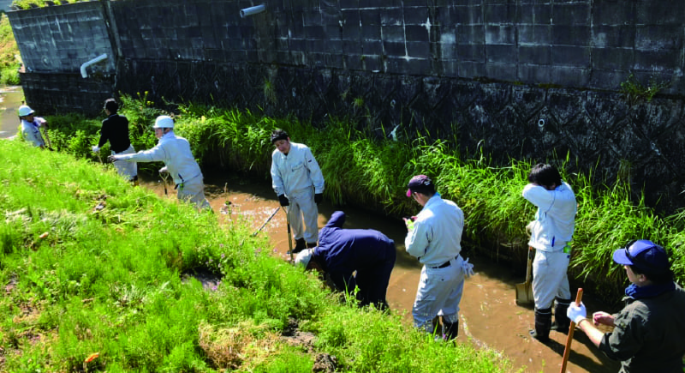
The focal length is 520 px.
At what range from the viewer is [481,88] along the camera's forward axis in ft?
23.4

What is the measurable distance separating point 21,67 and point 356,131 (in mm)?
13358

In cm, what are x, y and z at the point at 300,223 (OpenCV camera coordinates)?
(-59, 52, 743)

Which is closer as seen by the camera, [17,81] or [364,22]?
[364,22]

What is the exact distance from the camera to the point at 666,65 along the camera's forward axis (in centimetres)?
547

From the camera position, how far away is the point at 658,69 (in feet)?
18.2

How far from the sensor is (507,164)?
688 centimetres

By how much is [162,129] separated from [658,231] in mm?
5899

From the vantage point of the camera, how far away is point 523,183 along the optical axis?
635cm

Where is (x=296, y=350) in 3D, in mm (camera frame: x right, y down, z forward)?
(-309, 1102, 3535)

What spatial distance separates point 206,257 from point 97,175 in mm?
2561

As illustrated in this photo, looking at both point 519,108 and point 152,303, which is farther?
point 519,108

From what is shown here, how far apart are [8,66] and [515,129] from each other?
24992 millimetres

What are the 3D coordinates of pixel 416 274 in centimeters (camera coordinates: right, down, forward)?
(91, 109, 646)

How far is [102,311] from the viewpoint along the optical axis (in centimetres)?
364

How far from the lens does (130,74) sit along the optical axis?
12977 mm

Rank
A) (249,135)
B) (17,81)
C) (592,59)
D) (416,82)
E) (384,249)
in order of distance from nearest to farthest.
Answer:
(384,249)
(592,59)
(416,82)
(249,135)
(17,81)

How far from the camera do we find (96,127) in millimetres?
11453

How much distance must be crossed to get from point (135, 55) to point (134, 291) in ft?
33.7

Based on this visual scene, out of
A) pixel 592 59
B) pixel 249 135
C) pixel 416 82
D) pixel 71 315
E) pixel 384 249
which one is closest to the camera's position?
pixel 71 315

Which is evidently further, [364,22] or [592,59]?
[364,22]

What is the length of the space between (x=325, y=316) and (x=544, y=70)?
14.2 ft

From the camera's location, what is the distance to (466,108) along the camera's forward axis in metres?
7.31
